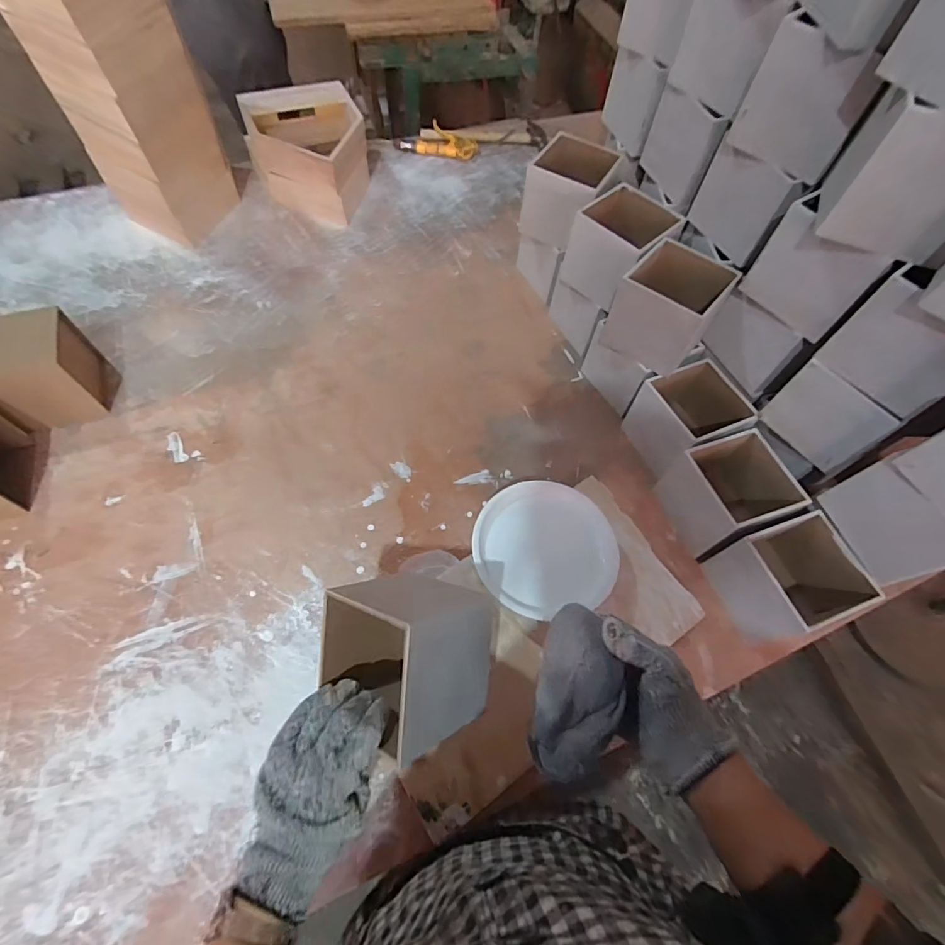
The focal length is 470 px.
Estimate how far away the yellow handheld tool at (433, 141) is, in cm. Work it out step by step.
Edge pixels: (398, 141), (478, 152)
Physical size across the view: about 17.8 cm
Apparent size = sqrt((478 - 398)^2 + (152 - 141)^2) = 81 px
Depth = focal length * physical size / apparent size = 470 * 17.8 / 81 = 103.3 cm
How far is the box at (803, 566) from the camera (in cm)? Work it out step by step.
Edge pixels: (729, 615), (849, 551)
Physical size across the view: about 16.1 cm
Apparent size = sqrt((849 - 729)^2 + (615 - 551)^2) = 136 px
Depth = focal length * physical size / apparent size = 470 * 16.1 / 136 = 55.6 cm
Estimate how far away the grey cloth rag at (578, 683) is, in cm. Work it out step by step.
Edge pixels: (592, 611), (561, 784)
Physical size across the view: about 14.3 cm
Apparent size = sqrt((592 - 561)^2 + (784 - 611)^2) = 176 px
Depth = focal length * physical size / apparent size = 470 * 14.3 / 176 = 38.2 cm
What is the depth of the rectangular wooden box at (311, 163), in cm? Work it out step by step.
Edge pixels: (336, 80), (336, 228)
Physical size across the view: about 28.4 cm
Apparent size = 228 - 80 = 148 px
Depth = focal length * physical size / apparent size = 470 * 28.4 / 148 = 90.2 cm
